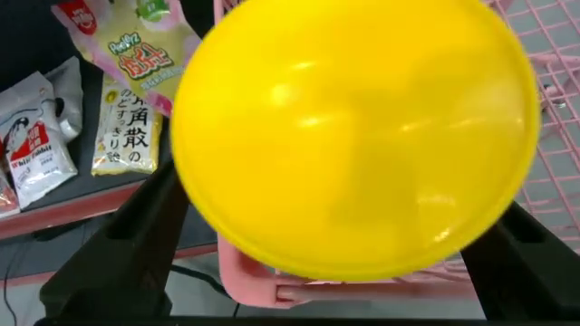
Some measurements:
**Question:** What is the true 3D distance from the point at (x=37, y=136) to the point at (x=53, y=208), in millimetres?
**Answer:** Roughly 131 millimetres.

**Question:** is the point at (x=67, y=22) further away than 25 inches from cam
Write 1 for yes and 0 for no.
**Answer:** 0

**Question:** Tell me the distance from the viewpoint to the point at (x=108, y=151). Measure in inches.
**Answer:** That's 18.9 inches.

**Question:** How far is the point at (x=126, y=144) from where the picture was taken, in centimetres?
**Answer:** It's about 47.6 centimetres away.

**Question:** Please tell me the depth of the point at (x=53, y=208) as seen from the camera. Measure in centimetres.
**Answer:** The depth is 53.3 centimetres.

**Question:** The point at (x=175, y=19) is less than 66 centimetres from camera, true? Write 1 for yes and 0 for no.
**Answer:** 1

